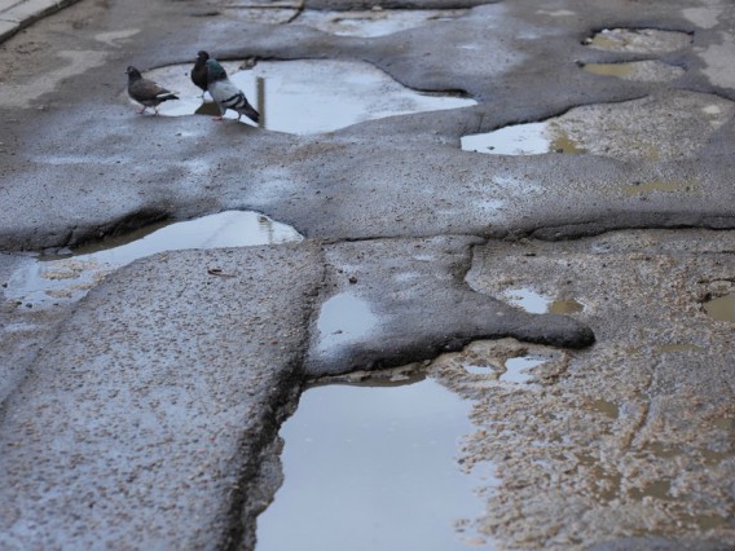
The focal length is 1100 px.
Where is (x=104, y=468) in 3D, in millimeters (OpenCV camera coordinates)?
(-860, 631, 3595)

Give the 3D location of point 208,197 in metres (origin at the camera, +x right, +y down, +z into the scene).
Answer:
(-0.90, -0.45, 6.28)

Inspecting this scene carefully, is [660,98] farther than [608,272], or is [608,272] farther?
[660,98]

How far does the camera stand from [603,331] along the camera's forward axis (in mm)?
4604

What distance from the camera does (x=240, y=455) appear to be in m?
3.69

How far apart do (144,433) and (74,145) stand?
3.89 metres

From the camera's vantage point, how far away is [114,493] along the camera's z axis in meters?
3.46

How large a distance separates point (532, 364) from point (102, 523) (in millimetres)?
1842

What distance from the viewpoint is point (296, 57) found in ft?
31.0

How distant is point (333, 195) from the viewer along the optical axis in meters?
6.25

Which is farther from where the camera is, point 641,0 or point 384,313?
point 641,0

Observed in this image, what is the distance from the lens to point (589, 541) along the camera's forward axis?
327cm

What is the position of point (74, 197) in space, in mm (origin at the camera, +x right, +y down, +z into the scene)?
(-1662, -444, 6244)

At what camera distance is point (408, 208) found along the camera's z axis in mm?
6005

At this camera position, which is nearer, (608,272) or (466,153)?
(608,272)

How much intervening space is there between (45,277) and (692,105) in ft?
15.7

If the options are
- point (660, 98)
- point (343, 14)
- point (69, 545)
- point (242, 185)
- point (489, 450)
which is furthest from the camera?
point (343, 14)

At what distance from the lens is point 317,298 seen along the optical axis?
194 inches

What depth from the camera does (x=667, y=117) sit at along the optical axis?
7606 millimetres

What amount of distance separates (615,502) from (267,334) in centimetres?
167

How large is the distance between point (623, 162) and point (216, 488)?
406 cm

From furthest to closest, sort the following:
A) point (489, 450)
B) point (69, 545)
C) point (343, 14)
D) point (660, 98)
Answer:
point (343, 14), point (660, 98), point (489, 450), point (69, 545)

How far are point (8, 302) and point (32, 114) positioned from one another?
3.22 m
